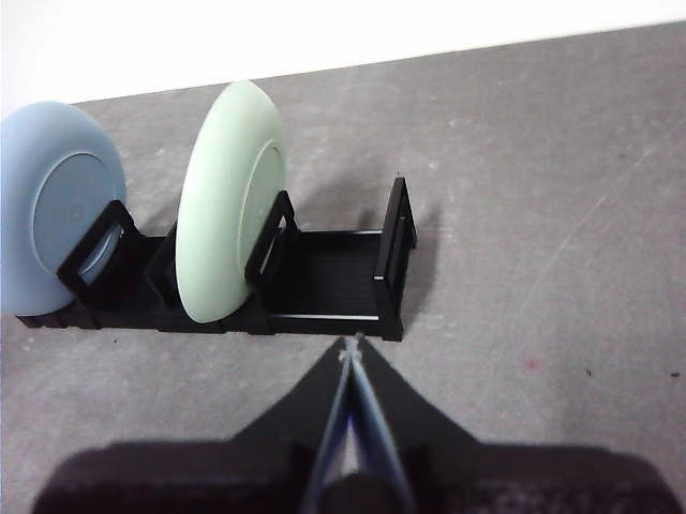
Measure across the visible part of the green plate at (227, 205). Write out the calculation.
Physical size ≈ 18.0 cm
Opposite edges: (190, 315), (264, 92)
Size in pixels = sqrt((264 - 190)^2 + (315 - 92)^2) = 235 px
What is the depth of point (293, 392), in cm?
9.6
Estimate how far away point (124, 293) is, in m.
0.50
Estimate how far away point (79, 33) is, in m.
0.84
